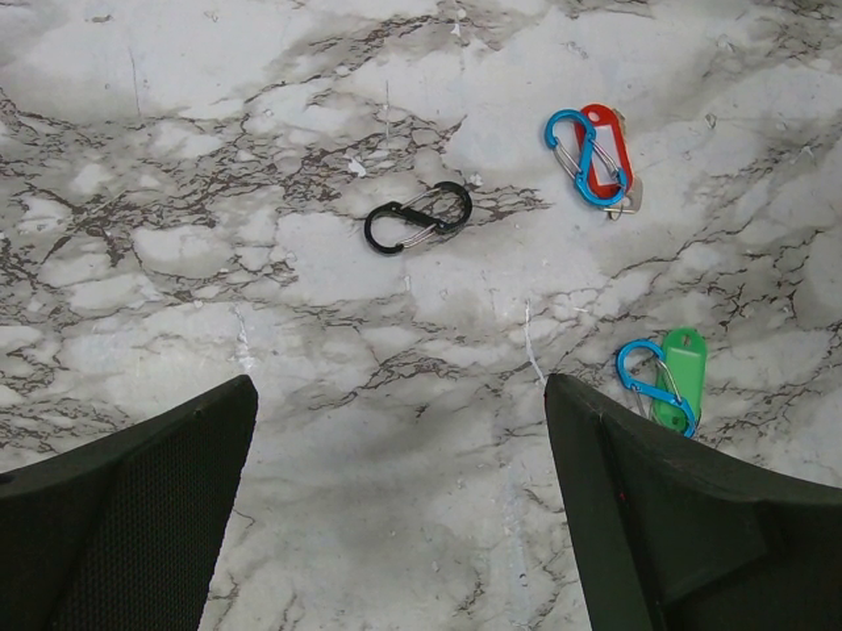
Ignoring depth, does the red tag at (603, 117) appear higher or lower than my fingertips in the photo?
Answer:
Higher.
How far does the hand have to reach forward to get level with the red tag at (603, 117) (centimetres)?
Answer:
15.7 centimetres.
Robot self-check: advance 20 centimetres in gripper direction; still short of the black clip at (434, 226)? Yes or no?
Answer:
No.
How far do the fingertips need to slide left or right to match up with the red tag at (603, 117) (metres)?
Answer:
0.096 metres to the right.
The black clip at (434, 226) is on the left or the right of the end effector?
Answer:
Right.
